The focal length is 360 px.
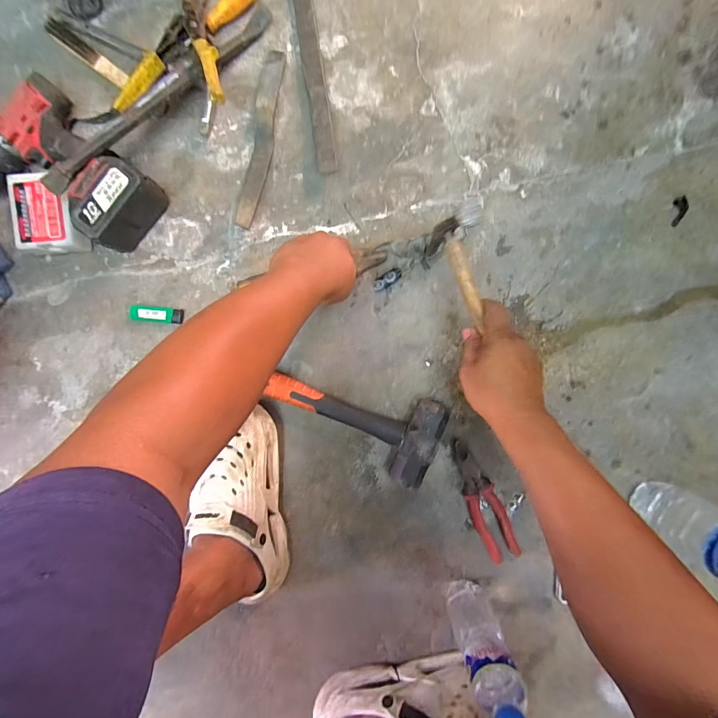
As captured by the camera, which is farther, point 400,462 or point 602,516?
point 400,462

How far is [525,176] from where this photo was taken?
1.777 ft

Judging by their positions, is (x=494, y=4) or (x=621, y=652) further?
(x=494, y=4)

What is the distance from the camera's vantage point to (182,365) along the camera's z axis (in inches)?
9.37

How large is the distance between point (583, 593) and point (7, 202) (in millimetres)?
856

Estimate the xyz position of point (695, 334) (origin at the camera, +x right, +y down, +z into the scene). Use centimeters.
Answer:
(50.5, -3.7, 54.2)

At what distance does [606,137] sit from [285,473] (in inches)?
27.67

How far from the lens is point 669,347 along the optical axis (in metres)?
0.544

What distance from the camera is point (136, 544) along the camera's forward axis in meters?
0.164

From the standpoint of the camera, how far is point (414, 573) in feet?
1.893

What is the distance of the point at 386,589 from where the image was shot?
1.913ft

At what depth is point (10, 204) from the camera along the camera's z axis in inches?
20.71

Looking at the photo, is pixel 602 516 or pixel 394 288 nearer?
pixel 602 516

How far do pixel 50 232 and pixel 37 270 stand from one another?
87 mm

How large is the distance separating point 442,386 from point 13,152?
0.711 meters

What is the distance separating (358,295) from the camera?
560mm

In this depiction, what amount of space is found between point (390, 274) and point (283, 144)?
0.258 metres

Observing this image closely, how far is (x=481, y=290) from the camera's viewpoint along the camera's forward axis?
551mm

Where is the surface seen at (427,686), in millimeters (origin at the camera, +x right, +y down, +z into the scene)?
(99, 474, 523)

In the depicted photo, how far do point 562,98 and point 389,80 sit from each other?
25.5 centimetres

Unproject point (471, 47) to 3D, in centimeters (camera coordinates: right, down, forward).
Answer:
(16.6, -46.0, 53.4)
